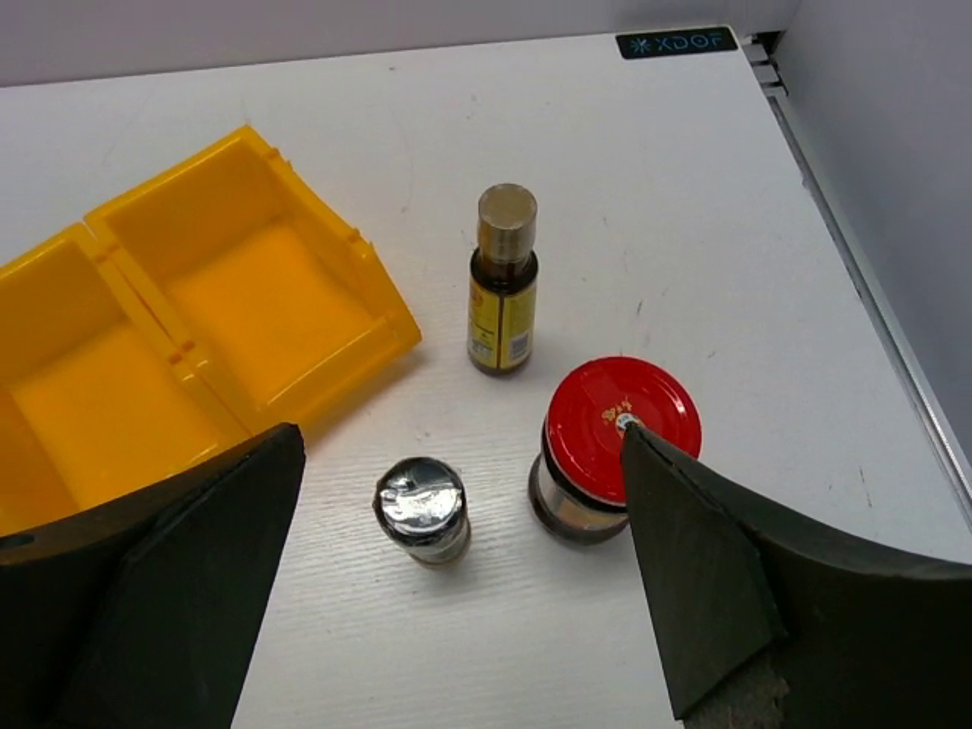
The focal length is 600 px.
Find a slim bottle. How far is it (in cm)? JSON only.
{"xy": [504, 266], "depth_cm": 30.4}
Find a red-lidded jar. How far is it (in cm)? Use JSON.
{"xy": [612, 394], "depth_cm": 25.7}
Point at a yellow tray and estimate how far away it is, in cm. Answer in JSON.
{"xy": [217, 312], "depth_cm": 42.2}
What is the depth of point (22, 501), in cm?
31.1
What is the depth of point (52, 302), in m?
0.373
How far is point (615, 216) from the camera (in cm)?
46.2
